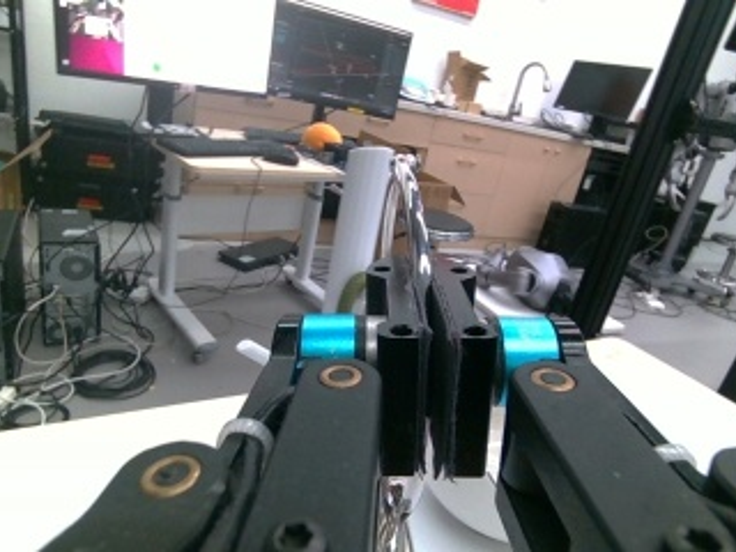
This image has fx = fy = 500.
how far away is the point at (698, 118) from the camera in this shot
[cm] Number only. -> 122.6
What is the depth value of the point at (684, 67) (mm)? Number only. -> 1230
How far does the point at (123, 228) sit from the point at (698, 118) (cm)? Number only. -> 241.3
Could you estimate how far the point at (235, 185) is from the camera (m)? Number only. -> 1.877
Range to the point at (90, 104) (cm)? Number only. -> 259.8
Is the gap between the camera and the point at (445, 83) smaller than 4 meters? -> yes
